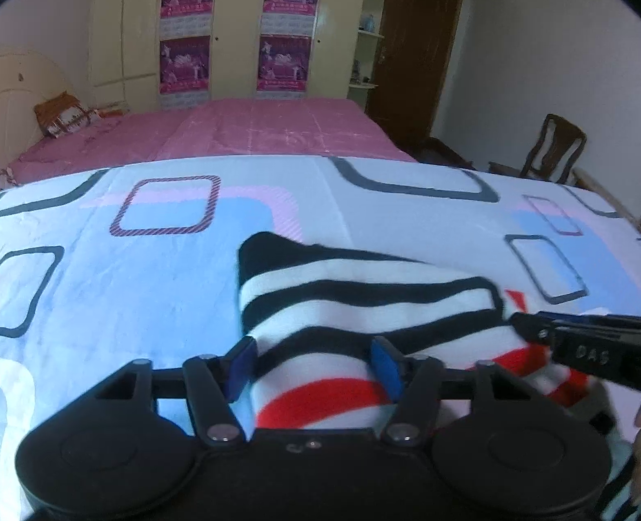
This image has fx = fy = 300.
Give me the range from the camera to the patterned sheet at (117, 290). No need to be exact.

approximately 19 cm

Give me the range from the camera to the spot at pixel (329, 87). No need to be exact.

approximately 212 cm

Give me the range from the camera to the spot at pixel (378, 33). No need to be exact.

approximately 215 cm

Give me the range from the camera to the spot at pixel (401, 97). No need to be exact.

approximately 268 cm

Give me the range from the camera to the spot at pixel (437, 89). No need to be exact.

approximately 269 cm

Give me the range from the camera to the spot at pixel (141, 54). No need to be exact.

approximately 152 cm

